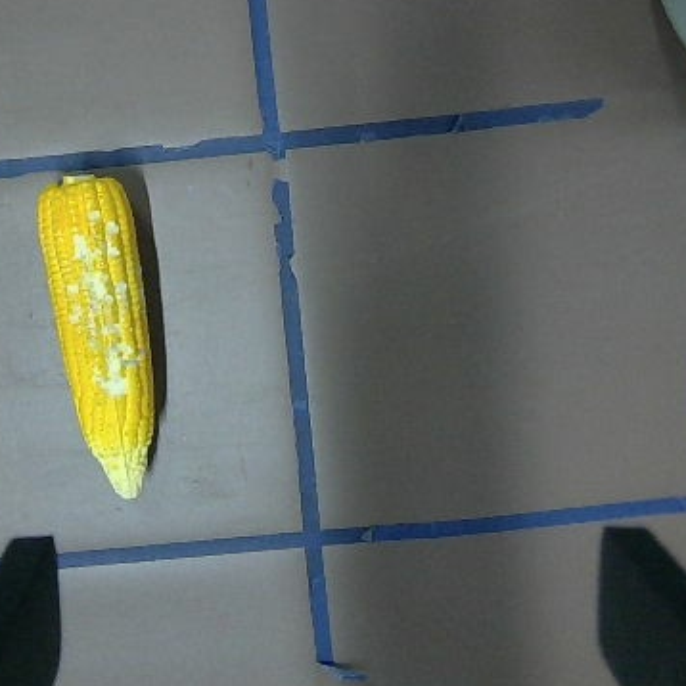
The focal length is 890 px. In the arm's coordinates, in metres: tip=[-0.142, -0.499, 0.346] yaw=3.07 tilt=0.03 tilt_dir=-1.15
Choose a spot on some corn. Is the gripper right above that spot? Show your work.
Corn: at (87, 236)
Where the gripper would land: (287, 280)
Offset right in the picture ~ -0.105 m
Offset up in the picture ~ 0.032 m
Picture right, in the arm's axes = (cos(yaw), sin(yaw)) = (cos(3.07), sin(3.07)) = (-0.997, 0.072)
Picture up, in the arm's axes = (-sin(yaw), cos(yaw)) = (-0.072, -0.997)
Move = offset right * picture right + offset up * picture up = -0.105 * (-0.997, 0.072) + 0.032 * (-0.072, -0.997) = (0.102, -0.039) m
New position = tip + move = (-0.142, -0.499) + (0.102, -0.039) = (-0.040, -0.538) m
Length of the move = sqrt(0.102**2 + (-0.039)**2) = 0.109 m
Lined up (within 0.02 m)? 0.109 >= 0.02, so no
